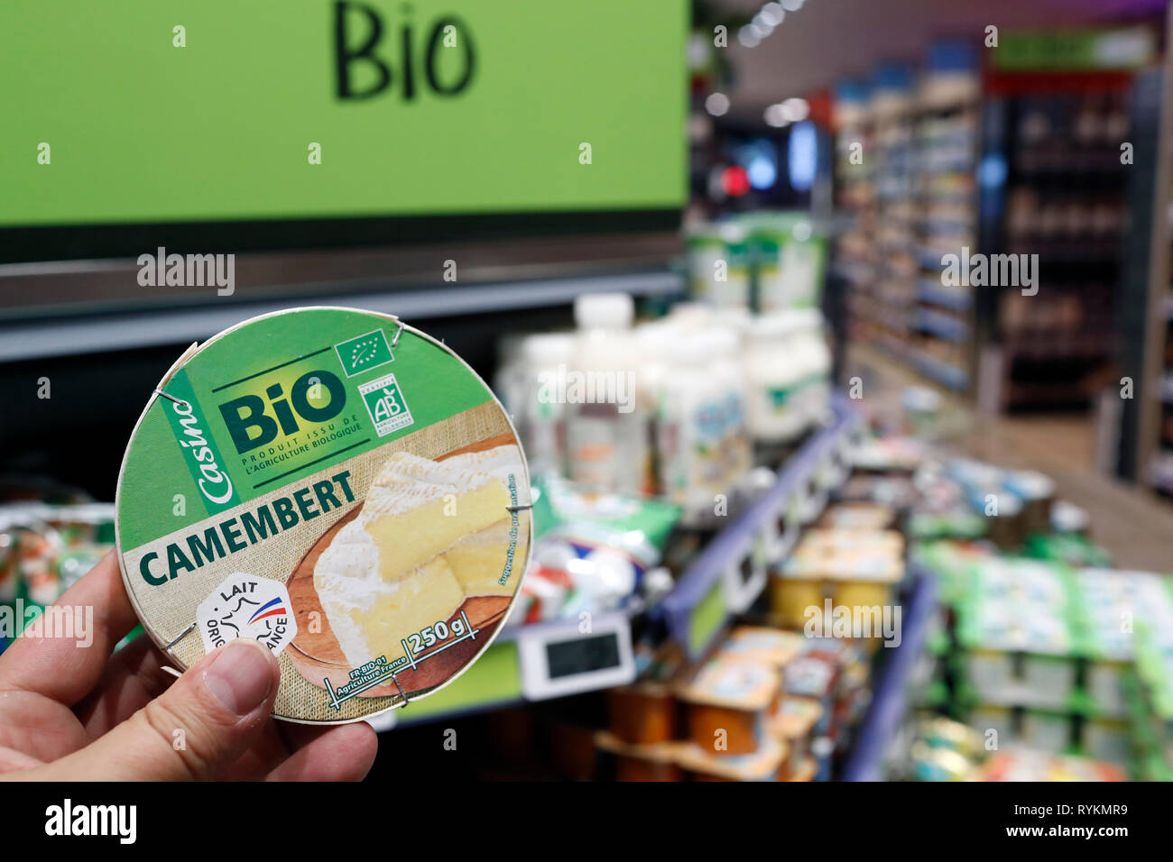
Measure how far pixel [236, 286] and the camembert cheese package located at [325, 509] are from each other. (Unit: cm) Answer: 18.3 centimeters
Need depth of the camembert cheese package located at [325, 509] from the camera. (Unit: cm) Answer: 35.2 centimeters
Checking: how far is pixel [236, 286] from my camera right now in cm? Answer: 50.4 centimeters
From the camera's viewpoint, is pixel [182, 398] closer in than pixel [90, 20]? Write 1 for yes and 0 for no. Answer: 1
